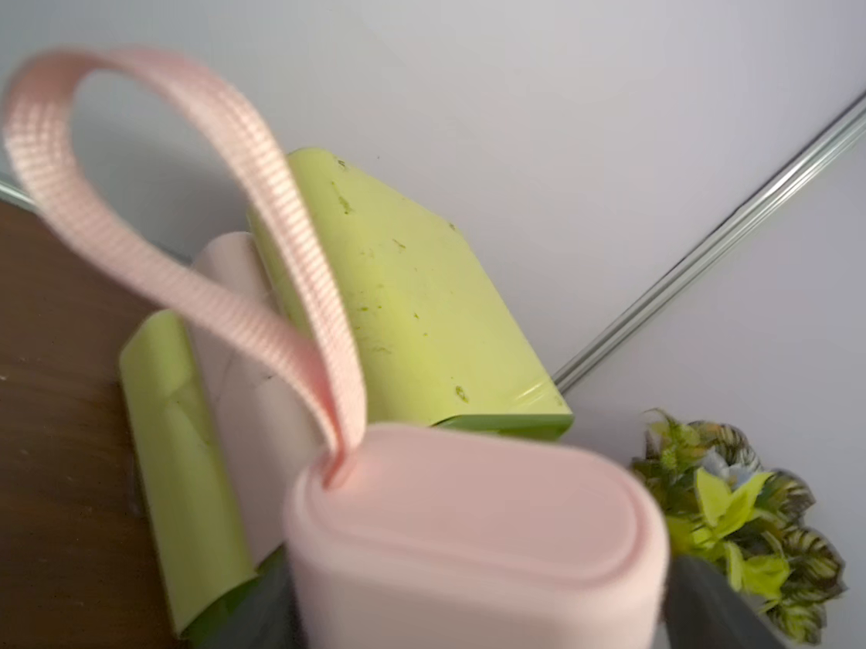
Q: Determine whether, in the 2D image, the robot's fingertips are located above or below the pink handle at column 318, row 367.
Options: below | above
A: below
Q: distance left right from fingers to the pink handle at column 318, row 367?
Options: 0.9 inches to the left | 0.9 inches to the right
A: 0.9 inches to the left
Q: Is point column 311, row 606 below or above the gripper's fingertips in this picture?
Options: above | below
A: below
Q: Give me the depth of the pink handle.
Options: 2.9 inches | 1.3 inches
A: 2.9 inches
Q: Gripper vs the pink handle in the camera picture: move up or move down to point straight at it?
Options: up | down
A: up
